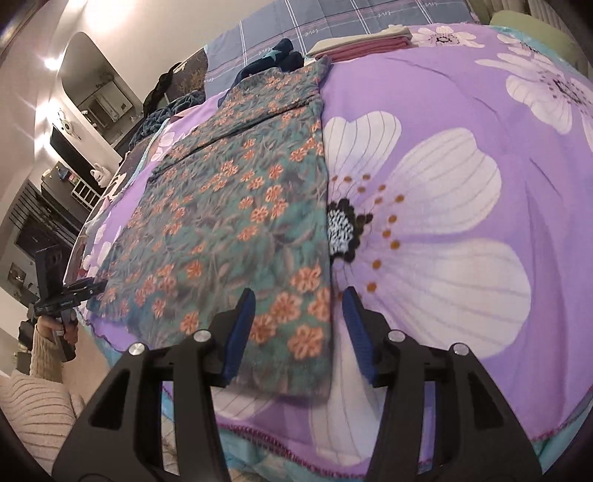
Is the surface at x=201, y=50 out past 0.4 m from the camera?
yes

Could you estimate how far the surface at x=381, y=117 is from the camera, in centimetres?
18.1 cm

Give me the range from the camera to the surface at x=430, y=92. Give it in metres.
0.159 m

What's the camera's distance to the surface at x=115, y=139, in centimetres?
258.7 cm

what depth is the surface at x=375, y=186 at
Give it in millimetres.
150 mm

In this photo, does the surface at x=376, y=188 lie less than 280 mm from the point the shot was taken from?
yes

